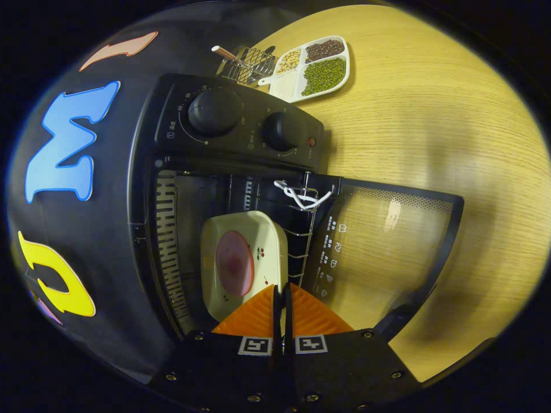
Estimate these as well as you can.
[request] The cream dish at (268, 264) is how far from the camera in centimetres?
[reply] I'd estimate 15.9 cm.
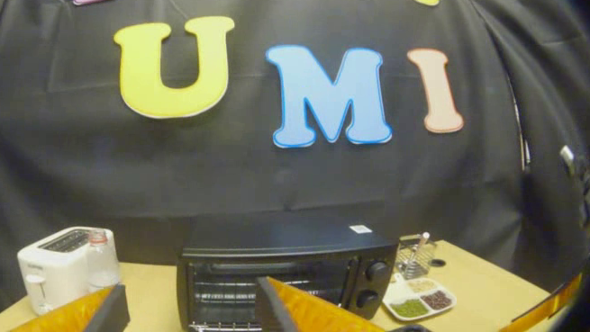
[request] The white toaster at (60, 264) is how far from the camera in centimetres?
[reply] I'd estimate 33.7 cm.
